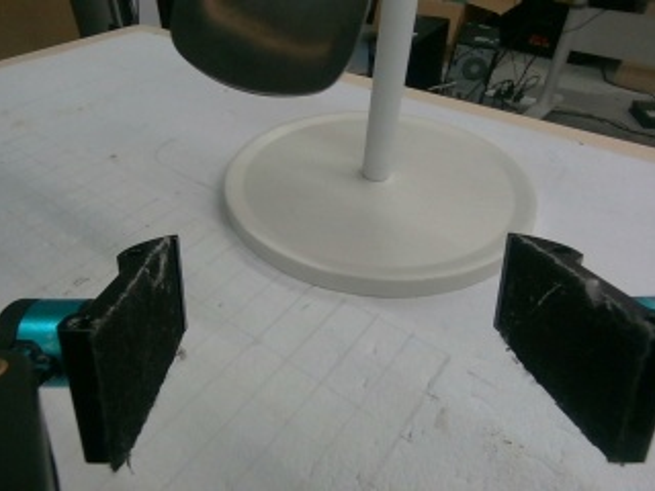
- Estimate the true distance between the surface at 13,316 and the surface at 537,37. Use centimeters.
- about 286.4 cm
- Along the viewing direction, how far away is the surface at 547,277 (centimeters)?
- about 8.8 cm
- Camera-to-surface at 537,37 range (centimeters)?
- about 243.9 cm
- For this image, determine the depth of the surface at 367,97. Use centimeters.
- about 44.3 cm
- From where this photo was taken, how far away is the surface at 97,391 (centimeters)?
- about 6.4 cm
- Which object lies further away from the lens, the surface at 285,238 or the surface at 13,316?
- the surface at 285,238
